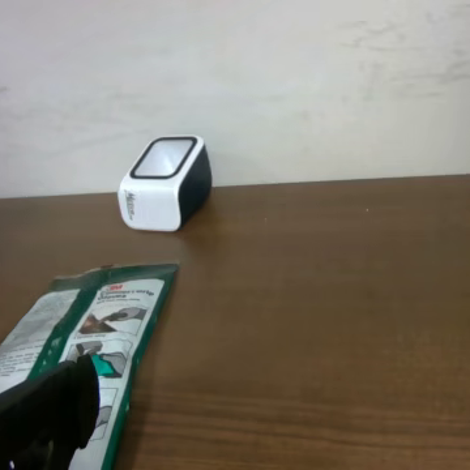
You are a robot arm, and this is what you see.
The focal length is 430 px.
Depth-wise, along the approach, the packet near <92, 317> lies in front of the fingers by 9.2 inches.
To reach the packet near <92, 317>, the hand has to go left.
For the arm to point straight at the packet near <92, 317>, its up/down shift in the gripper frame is 5.9 inches down.
